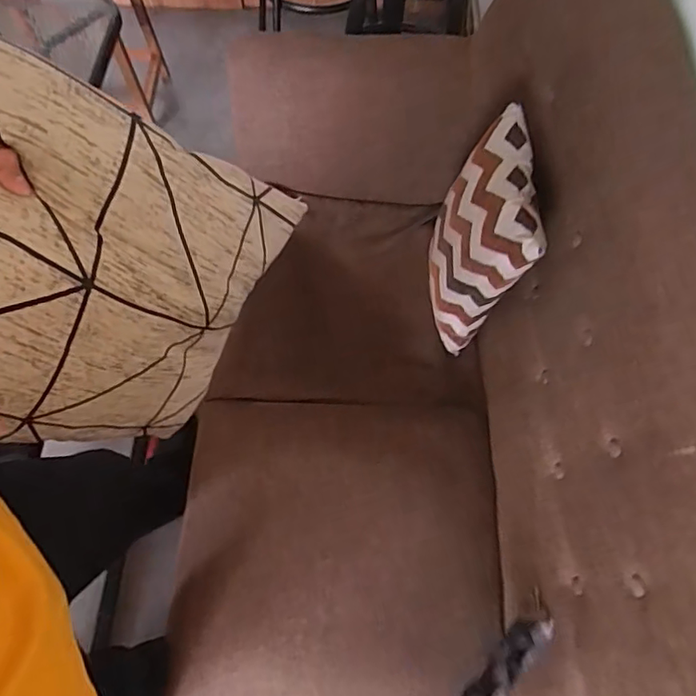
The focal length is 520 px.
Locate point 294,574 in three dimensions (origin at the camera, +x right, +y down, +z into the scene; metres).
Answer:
(-0.082, 0.348, 0.804)

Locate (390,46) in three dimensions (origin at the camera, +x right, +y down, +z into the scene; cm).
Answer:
(8.0, -56.4, 98.0)

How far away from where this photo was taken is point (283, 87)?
3.367 ft

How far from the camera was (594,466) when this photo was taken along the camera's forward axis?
0.68 metres

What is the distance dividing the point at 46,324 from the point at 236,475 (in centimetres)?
49.9

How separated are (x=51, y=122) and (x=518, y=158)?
0.65m

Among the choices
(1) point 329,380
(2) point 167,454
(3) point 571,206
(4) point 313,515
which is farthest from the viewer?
(2) point 167,454

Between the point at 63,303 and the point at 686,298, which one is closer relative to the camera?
the point at 63,303

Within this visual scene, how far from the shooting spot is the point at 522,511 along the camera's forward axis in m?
0.79

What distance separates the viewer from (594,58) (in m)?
0.77

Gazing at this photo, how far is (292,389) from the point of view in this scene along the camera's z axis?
1.01m

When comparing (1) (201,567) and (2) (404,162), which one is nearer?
(1) (201,567)

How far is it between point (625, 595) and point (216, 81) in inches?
73.11

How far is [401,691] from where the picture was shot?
2.447ft

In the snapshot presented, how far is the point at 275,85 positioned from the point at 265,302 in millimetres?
426

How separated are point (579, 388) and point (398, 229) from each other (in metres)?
0.59

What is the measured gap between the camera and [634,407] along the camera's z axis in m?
0.60

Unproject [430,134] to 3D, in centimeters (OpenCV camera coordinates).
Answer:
(16.4, -42.7, 104.7)

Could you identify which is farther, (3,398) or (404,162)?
(404,162)

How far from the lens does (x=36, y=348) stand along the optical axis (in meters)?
0.44

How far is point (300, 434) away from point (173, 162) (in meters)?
0.55

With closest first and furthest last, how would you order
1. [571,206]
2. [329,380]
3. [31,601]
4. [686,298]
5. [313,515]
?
[31,601]
[686,298]
[571,206]
[313,515]
[329,380]

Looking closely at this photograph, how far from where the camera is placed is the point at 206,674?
2.485ft
